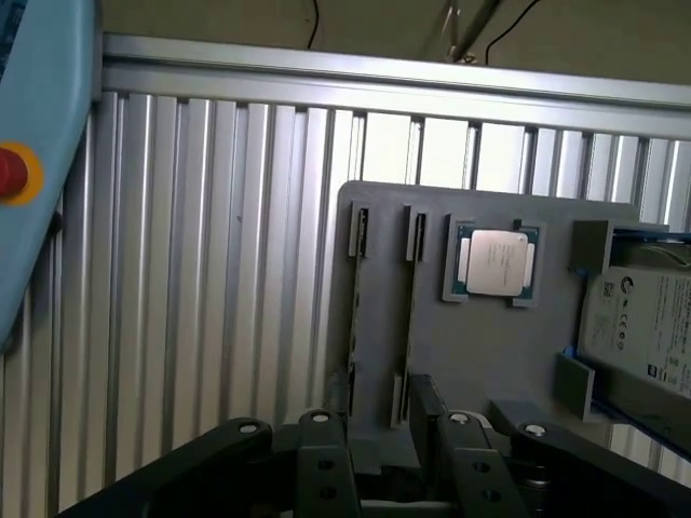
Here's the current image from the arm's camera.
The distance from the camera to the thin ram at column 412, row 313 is 282 mm.
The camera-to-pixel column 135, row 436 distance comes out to 300 mm.
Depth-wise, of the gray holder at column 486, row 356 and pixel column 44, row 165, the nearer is pixel column 44, row 165.
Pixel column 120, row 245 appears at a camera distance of 294 mm.
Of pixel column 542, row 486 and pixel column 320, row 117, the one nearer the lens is pixel column 542, row 486.
